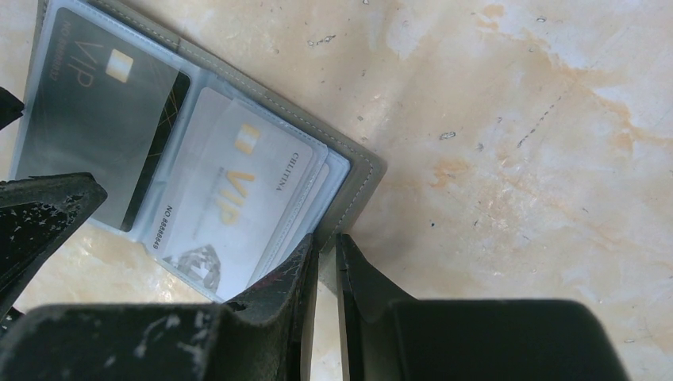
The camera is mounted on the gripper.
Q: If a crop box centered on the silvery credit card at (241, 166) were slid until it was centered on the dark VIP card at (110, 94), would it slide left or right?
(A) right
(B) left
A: (B) left
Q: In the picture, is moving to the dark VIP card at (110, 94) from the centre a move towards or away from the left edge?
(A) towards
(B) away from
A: (A) towards
